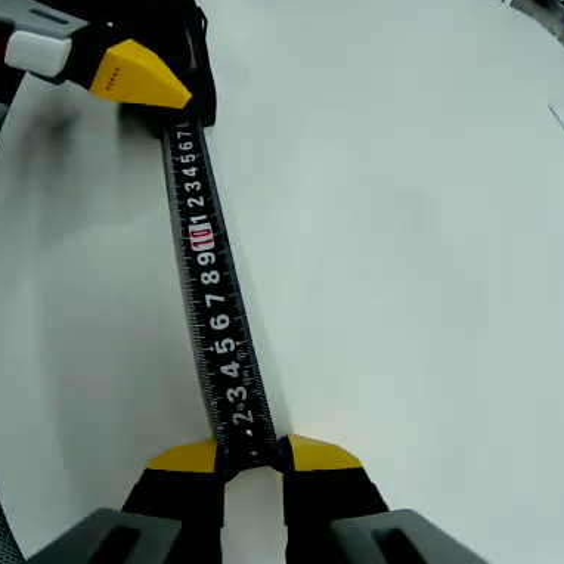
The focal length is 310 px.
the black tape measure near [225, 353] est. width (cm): 2.3
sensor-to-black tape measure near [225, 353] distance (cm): 12.0
